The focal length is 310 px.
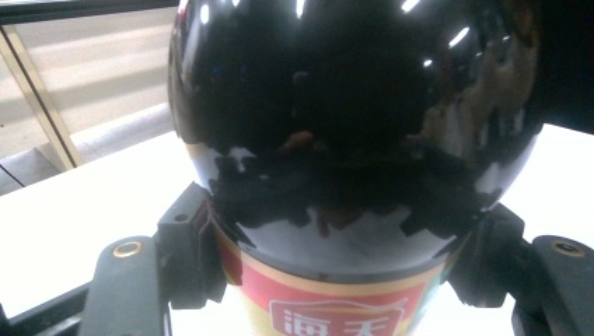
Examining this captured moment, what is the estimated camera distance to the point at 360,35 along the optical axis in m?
0.039

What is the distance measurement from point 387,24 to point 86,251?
254 mm

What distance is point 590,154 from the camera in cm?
32.5

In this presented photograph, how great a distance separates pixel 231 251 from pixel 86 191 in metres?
0.295

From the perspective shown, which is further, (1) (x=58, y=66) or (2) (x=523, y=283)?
(1) (x=58, y=66)

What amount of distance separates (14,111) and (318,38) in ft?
4.634

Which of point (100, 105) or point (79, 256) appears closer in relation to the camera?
point (79, 256)

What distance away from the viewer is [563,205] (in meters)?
0.260

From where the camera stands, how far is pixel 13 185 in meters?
1.240

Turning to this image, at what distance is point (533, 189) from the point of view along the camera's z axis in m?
0.276

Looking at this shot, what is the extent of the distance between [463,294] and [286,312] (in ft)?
0.156

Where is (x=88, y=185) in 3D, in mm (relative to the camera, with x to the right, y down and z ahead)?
(-209, 17, 302)

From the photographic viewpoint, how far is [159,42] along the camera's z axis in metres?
1.341

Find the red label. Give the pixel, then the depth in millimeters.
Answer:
(329,308), 67 millimeters

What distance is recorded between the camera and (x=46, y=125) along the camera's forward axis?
1.126m

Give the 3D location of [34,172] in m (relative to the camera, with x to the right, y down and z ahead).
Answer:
(-1.156, 0.020, 1.326)

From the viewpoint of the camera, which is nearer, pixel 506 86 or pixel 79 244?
pixel 506 86

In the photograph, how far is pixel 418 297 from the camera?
0.227 feet
